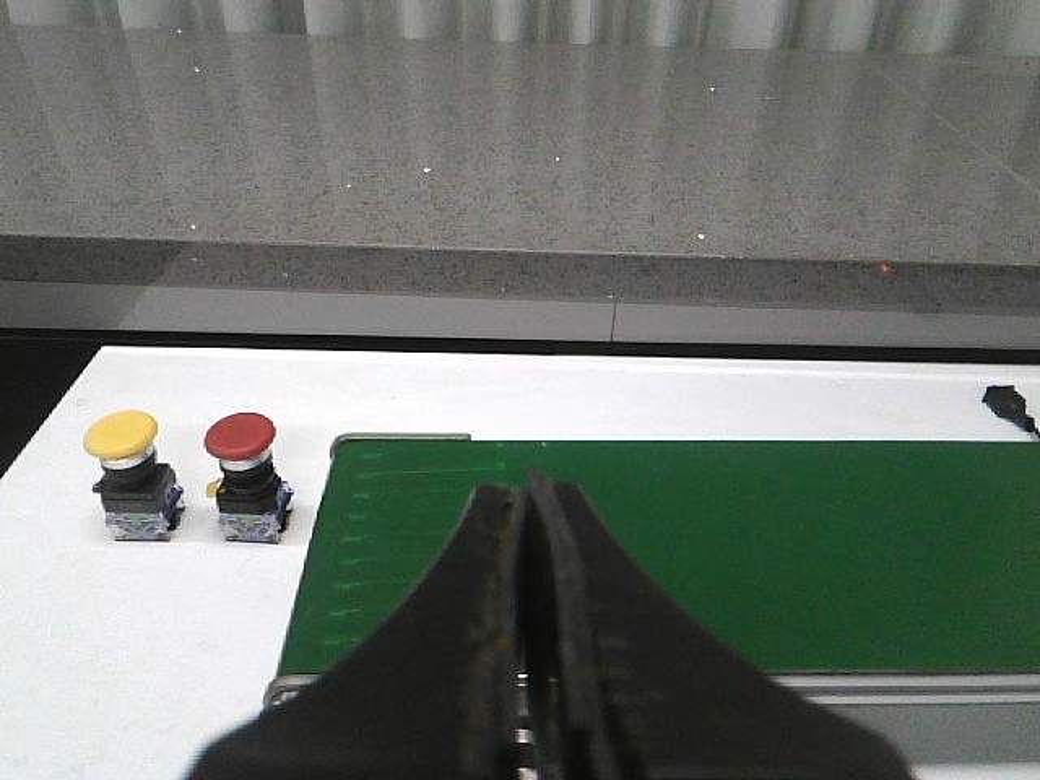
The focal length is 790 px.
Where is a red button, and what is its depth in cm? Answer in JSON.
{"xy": [239, 437], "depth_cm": 45.1}
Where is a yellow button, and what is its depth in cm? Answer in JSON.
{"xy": [121, 434], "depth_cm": 45.0}
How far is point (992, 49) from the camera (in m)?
1.106
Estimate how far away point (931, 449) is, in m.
0.461
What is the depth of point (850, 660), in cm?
34.7
